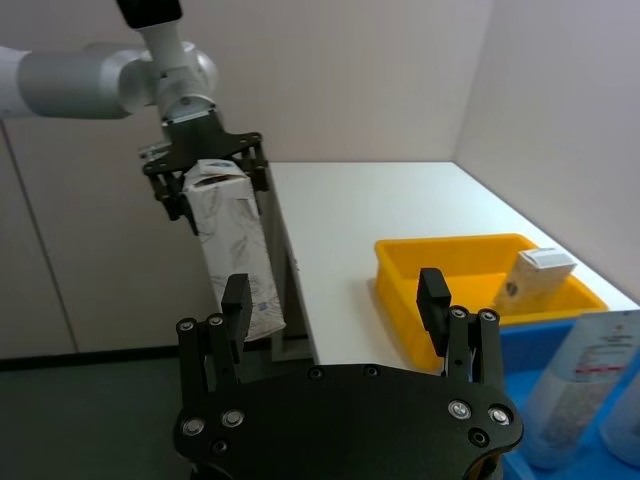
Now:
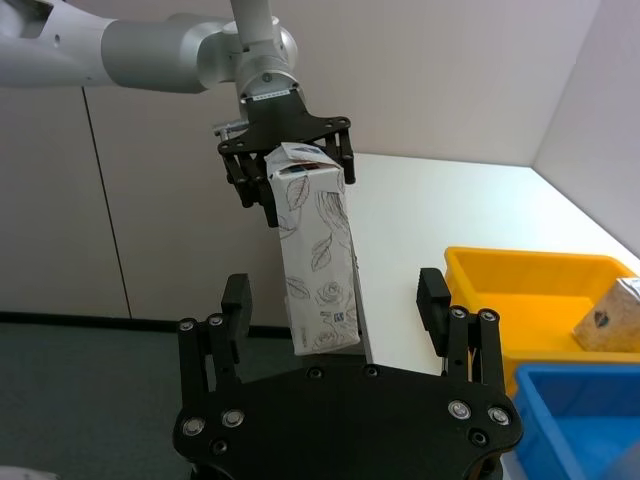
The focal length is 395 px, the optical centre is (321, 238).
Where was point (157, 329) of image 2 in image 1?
[106, 359]
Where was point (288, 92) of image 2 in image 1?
[207, 113]
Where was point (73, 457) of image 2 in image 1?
out of view
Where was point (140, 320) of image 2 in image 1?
[87, 353]
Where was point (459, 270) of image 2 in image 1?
[388, 261]
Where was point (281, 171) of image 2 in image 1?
[195, 185]
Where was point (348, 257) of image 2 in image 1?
[264, 253]
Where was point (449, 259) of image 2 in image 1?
[378, 252]
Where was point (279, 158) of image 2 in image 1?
[194, 174]
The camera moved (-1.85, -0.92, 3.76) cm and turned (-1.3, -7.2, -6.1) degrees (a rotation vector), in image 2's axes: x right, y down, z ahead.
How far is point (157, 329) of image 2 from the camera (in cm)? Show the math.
Match in image 1: (106, 359)
Lens distortion: small
With the camera's turn undone = (106, 359) rotated by (1.3, 7.2, 6.1) degrees = (157, 323)
Parallax in y = 323 − 329 = -6 px, too small to triangulate
Depth by eye ≈ 119.0 cm
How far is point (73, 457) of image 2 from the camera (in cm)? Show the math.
Match in image 1: out of view, so can't triangulate
Depth by eye ≈ 88.7 cm
